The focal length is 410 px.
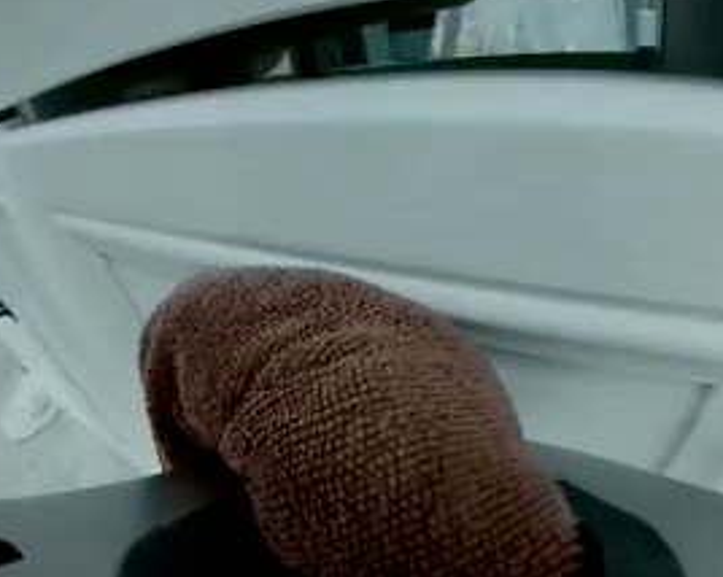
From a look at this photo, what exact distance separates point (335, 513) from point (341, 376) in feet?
0.072

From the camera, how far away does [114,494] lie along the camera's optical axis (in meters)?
0.066

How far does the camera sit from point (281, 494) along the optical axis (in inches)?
2.56

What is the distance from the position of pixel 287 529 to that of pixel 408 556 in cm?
2.0

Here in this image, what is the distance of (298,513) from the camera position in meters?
0.063

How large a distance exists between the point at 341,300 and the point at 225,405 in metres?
0.031

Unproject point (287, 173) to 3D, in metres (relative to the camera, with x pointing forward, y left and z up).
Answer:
(0.084, 0.016, 0.024)

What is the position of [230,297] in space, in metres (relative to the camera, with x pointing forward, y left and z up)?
(0.089, 0.029, -0.002)

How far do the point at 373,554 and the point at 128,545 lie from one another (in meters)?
0.037

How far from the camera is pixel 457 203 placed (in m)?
0.073

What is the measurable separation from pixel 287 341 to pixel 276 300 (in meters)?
0.011

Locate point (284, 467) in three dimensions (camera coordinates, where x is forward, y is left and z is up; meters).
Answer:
(0.066, 0.013, -0.030)

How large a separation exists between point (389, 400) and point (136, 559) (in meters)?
0.047

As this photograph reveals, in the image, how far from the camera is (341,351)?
7.2 cm

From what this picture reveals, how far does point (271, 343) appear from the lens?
7.8cm

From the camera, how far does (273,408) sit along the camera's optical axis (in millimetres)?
70

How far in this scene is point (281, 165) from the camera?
0.083 metres

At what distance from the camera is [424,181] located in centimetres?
7.2
